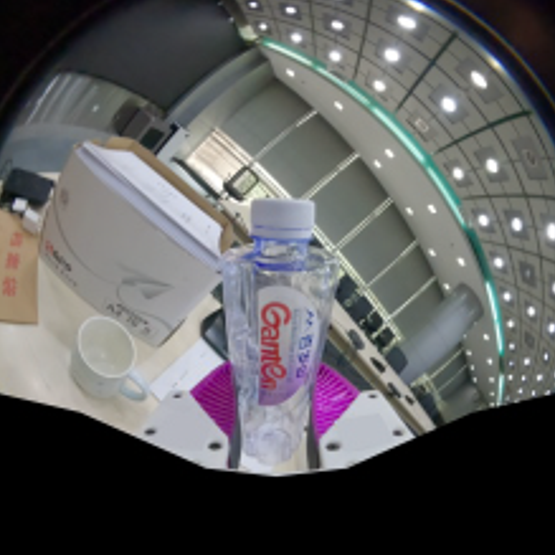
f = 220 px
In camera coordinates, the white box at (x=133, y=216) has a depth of 0.22 meters.
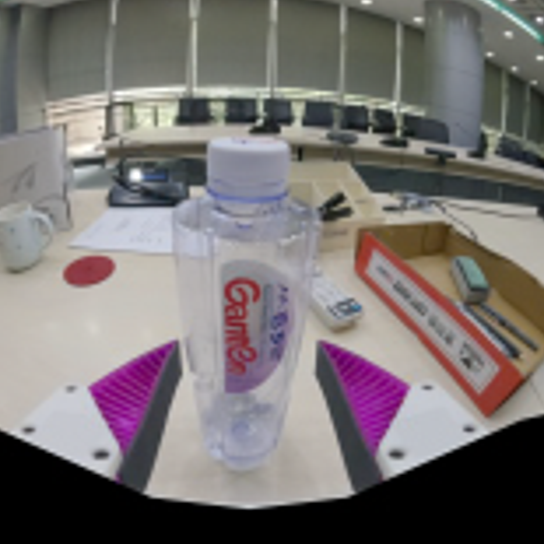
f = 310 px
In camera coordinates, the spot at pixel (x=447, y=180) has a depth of 2.84 meters.
